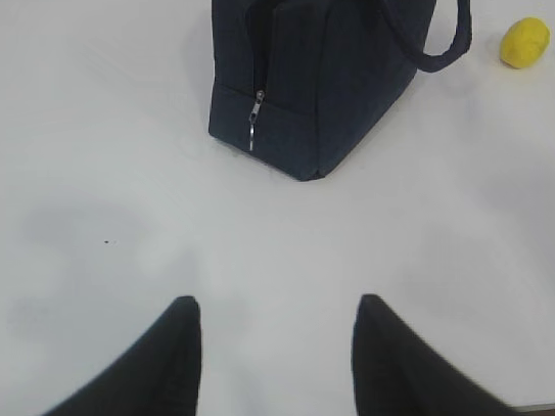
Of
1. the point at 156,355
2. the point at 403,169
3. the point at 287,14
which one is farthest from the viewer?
the point at 403,169

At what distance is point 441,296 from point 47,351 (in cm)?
29.3

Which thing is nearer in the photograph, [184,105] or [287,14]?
[287,14]

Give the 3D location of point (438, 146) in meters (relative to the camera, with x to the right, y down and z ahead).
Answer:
(0.158, -0.060, 0.496)

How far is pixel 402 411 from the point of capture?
0.273 feet

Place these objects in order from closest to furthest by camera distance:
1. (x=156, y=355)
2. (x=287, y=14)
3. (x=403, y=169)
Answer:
(x=156, y=355) < (x=287, y=14) < (x=403, y=169)

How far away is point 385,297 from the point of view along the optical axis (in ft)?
1.29

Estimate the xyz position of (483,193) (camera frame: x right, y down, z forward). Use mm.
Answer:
(186, -13, 460)

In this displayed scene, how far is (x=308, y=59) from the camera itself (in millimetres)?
363

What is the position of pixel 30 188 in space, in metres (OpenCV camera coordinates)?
(-0.222, -0.017, 0.450)

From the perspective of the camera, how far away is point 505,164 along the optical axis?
0.48 meters

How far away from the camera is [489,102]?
0.54 m

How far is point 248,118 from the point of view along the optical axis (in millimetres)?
429

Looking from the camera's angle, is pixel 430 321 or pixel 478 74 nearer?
pixel 430 321

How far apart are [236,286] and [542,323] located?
9.08 inches

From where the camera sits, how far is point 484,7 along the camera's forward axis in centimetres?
66.3

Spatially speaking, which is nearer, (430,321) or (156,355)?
(156,355)

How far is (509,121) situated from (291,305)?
12.24 inches

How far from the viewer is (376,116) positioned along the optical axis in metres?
0.48

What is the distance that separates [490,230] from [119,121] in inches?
14.38

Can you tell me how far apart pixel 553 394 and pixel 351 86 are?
0.26 m

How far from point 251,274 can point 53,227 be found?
0.17m

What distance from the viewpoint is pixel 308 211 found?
1.449 ft
